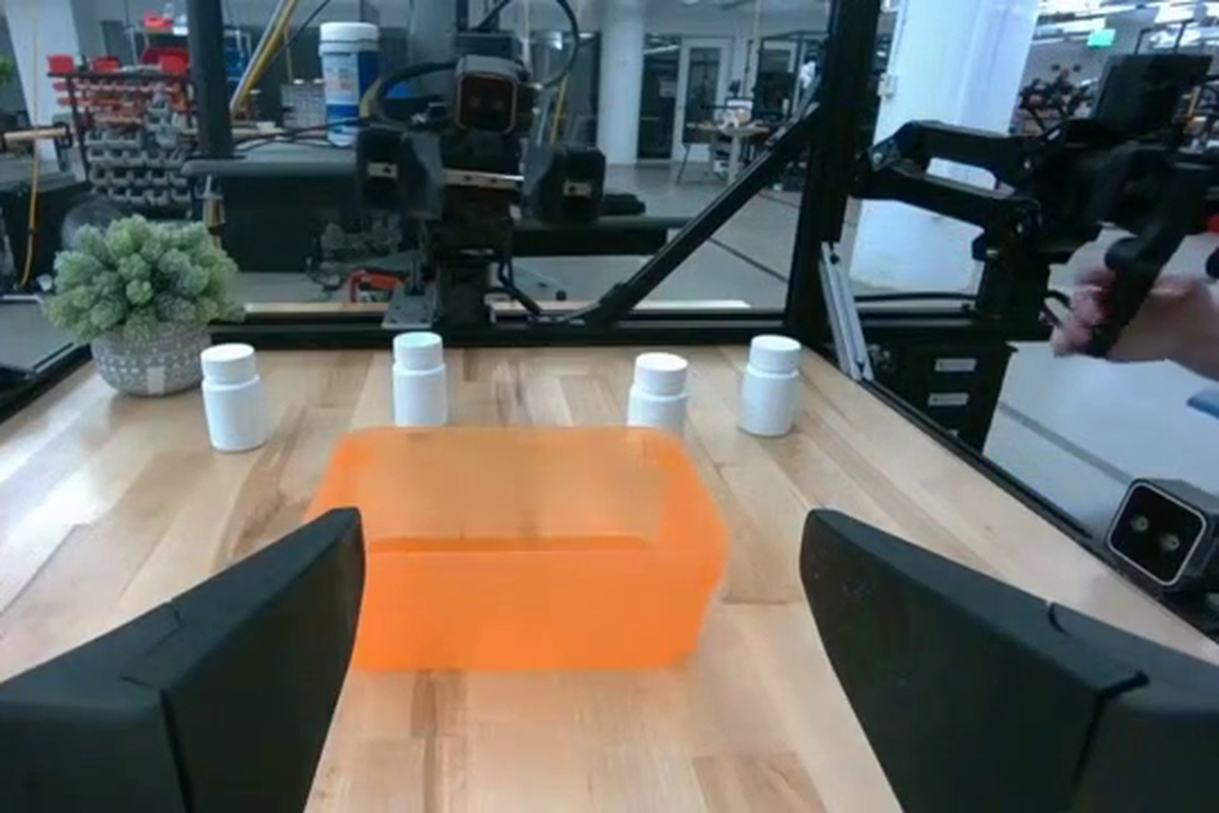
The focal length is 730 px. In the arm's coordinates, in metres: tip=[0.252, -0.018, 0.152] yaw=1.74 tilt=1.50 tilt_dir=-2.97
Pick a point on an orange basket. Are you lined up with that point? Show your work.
Orange basket: pixel (547, 531)
Going straight down, the gripper lands: below the picture
Gap right in the picture ~ 0.009 m
Gap up in the picture ~ 0.289 m
Picture right, in the arm's axes = (cos(yaw), sin(yaw)) = (cos(1.74), sin(1.74)) = (-0.168, 0.986)
Picture up, in the arm's axes = (-sin(yaw), cos(yaw)) = (-0.986, -0.168)
Move = gap right * picture right + gap up * picture up = 0.009 * (-0.168, 0.986) + 0.289 * (-0.986, -0.168) = (-0.286, -0.040) m
New position = tip + move = (0.252, -0.018) + (-0.286, -0.040) = (-0.034, -0.058) m
Distance to move = sqrt((-0.286)**2 + (-0.040)**2) = 0.289 m
Lined up (within 0.02 m)? 0.289 >= 0.02, so no
